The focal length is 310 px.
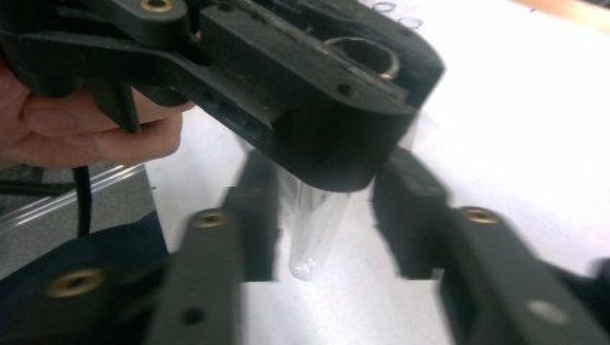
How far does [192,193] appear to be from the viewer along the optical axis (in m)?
0.271

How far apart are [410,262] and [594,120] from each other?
0.990 feet

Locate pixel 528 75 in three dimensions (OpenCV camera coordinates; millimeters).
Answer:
(228, -99, 316)

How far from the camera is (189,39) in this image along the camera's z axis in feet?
0.299

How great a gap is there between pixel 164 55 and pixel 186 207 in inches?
7.66

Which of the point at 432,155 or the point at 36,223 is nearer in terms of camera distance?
the point at 432,155

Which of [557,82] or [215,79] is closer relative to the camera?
[215,79]

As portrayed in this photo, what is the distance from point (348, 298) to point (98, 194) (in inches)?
46.75

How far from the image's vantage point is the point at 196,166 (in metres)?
0.290

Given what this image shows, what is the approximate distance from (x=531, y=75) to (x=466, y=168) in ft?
0.494

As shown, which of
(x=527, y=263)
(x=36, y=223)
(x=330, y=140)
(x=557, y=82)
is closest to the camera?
(x=527, y=263)

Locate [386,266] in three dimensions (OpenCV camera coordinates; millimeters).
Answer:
(55, 64, 211)

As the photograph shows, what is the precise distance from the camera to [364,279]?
0.207m

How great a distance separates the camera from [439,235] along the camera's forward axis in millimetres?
74

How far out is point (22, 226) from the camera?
110.1cm

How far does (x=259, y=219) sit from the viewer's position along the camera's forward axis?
0.080 meters

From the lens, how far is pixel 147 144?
0.463 ft
